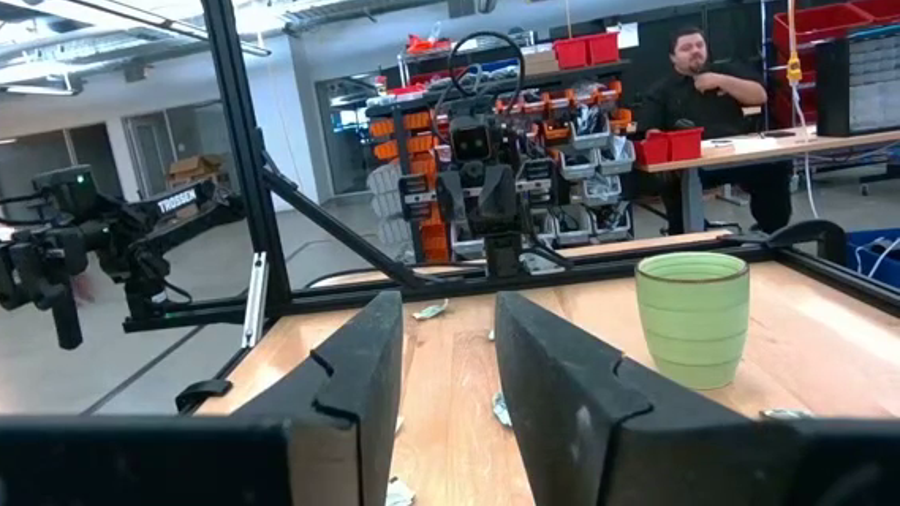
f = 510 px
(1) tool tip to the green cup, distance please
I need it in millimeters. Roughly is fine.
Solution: 384
